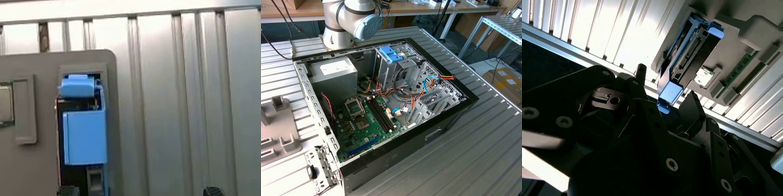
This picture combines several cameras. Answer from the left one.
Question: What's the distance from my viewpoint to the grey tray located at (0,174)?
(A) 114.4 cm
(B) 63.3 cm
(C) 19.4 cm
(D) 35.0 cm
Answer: D

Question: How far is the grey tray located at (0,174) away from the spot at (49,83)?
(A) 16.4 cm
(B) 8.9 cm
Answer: B

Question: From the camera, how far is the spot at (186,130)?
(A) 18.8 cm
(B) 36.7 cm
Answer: B

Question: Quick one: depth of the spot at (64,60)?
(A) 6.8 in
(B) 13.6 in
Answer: B

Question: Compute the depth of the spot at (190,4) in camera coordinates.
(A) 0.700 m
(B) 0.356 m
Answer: B

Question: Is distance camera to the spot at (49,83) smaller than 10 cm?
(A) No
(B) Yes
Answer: A

